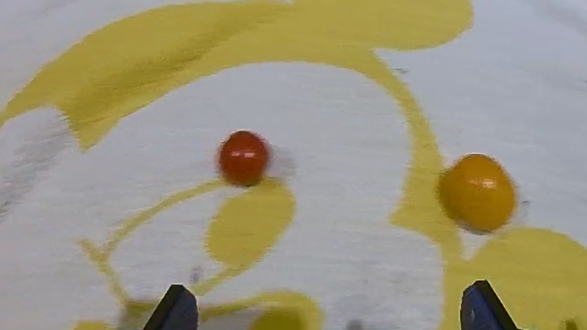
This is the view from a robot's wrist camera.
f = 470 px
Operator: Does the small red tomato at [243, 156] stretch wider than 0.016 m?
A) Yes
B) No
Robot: A)
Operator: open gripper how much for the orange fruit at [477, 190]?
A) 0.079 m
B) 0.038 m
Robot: B)
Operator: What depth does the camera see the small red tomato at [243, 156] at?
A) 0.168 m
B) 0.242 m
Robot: B)
